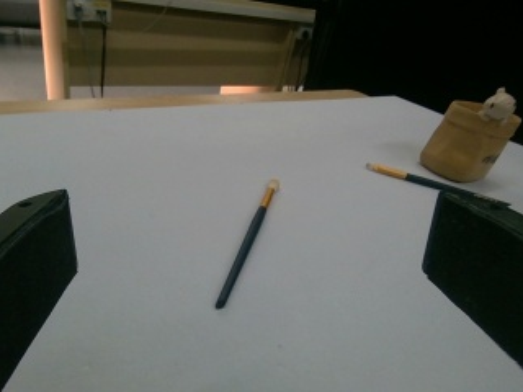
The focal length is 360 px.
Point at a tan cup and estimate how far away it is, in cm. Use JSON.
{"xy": [468, 141], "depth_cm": 38.8}
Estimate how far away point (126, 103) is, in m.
0.502
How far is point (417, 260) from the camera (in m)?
0.270
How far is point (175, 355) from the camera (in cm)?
17.4
